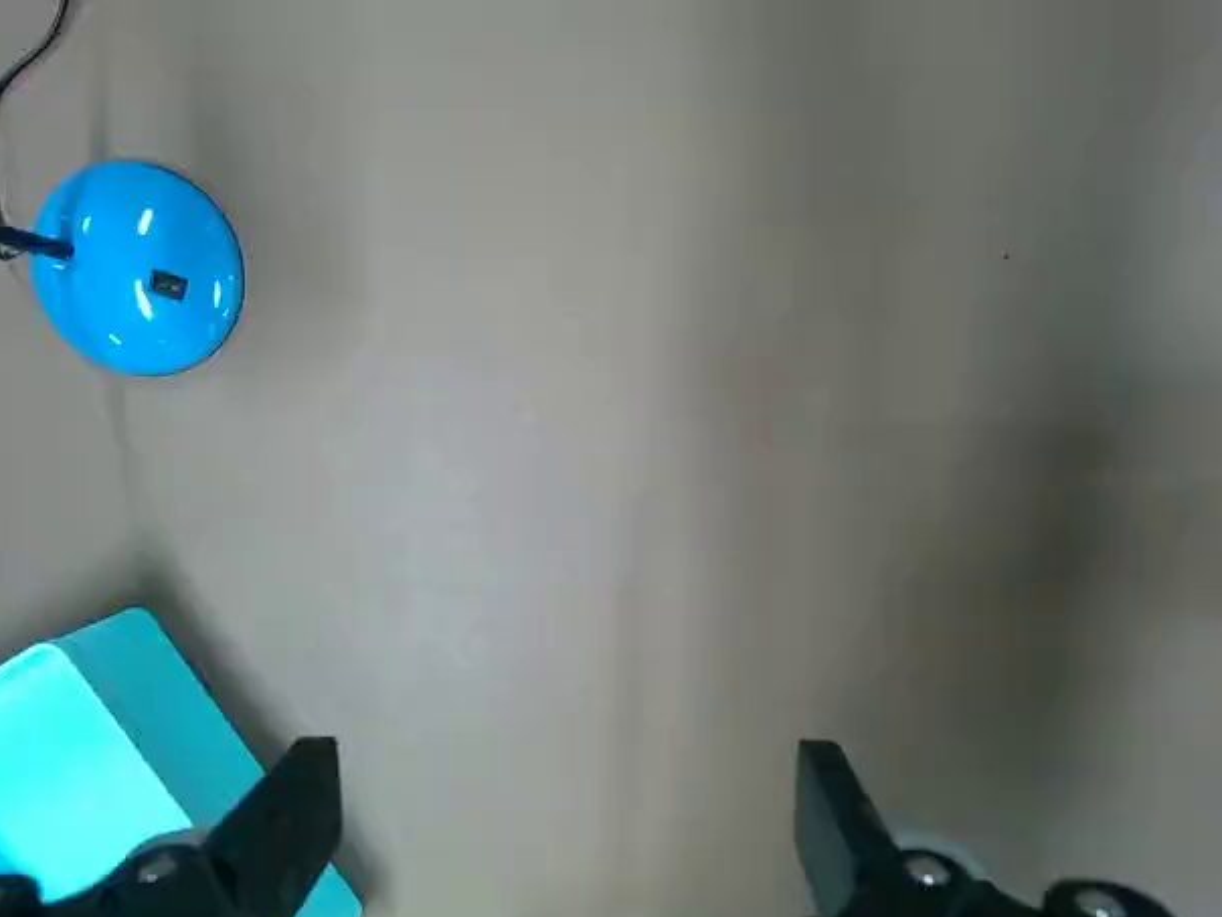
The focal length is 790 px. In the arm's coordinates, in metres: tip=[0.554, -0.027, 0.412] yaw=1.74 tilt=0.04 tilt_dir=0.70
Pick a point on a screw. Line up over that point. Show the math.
Screw: pixel (1093, 901)
Going straight down, the gripper lands at: (600, 474)
Offset right in the image ≈ 0.063 m
Offset up in the image ≈ 0.015 m, after correcting for the viewing angle (in raw pixels, the point is below the landing spot)
Image right, in the arm's axes = (cos(yaw), sin(yaw)) = (cos(1.74), sin(1.74)) = (-0.168, 0.986)
Image up, in the arm's axes = (-sin(yaw), cos(yaw)) = (-0.986, -0.168)
Move = offset right × image right + offset up × image up = 0.063 × (-0.168, 0.986) + 0.015 × (-0.986, -0.168) = (-0.025, 0.060) m
New position = tip + move = (0.554, -0.027) + (-0.025, 0.060) = (0.529, 0.033) m
Distance to move = √((-0.025)² + 0.060²) = 0.065 m
Lined up to begin with (within 0.02 m)? 0.065 ≥ 0.02, so no
